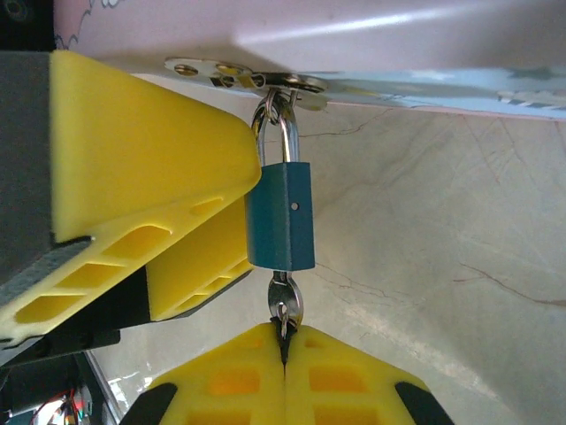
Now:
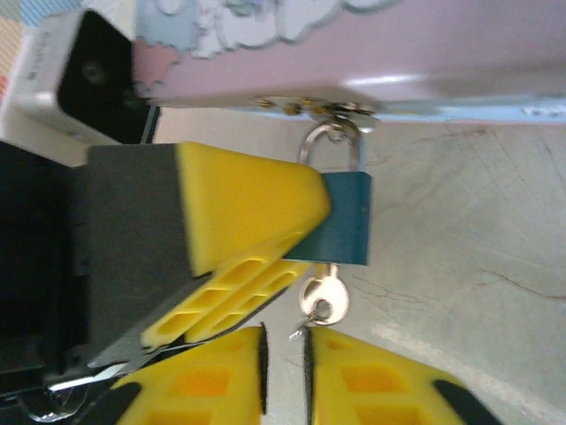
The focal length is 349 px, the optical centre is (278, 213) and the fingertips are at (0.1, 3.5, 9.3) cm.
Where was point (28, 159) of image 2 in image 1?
out of view
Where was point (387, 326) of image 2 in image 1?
[349, 320]
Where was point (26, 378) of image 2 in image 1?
out of view
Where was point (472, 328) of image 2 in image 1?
[444, 331]
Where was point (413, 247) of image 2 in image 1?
[384, 232]
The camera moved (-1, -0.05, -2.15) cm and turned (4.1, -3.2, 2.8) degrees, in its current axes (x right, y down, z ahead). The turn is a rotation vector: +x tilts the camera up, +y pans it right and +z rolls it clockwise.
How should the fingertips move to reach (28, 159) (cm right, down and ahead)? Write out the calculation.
Match in image 1: out of view, so can't triangulate
Depth by eye ≈ 10.0 cm
Right of the camera = (x − centre x) × depth ÷ focal length = (28 − 278) × 10.0 ÷ 349 = -7.2 cm
Down from the camera = (y − centre y) × depth ÷ focal length = (159 − 213) × 10.0 ÷ 349 = -1.5 cm
From the fingertips = (right, down, depth) − fingertips = (-7.2, -1.5, 10.0) − (0.1, 3.5, 9.3) = (-7.3, -5.0, 0.7) cm
Between the fingers? no
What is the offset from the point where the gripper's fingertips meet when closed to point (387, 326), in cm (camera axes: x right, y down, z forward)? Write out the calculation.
Match in image 1: (349, 320)
Lens distortion: small
Without the rotation = (349, 320) rotated by (-4.1, 3.2, -2.8) degrees = (378, 345)
Shift in y = 345 − 326 = 19 px
Pixels from centre = 345 − 213 = 132 px
Depth = (focal length × move down − pixels from centre × move ahead) ÷ shift = (349 × (-0.05) − 132 × (-2.15)) ÷ 19 = (-17.45 − (-283.8)) ÷ 19 = 266.35 ÷ 19 = 14.0 cm
Right of the camera = (x − centre x) × depth ÷ focal length = (387 − 278) × 14.0 ÷ 349 = 4.4 cm
Down from the camera = (y − centre y) × depth ÷ focal length = (326 − 213) × 14.0 ÷ 349 = 4.5 cm
From the fingertips = (right, down, depth) − fingertips = (4.4, 4.5, 14.0) − (0.1, 3.5, 9.3) = (4.3, 1.0, 4.7) cm
Between the fingers? no
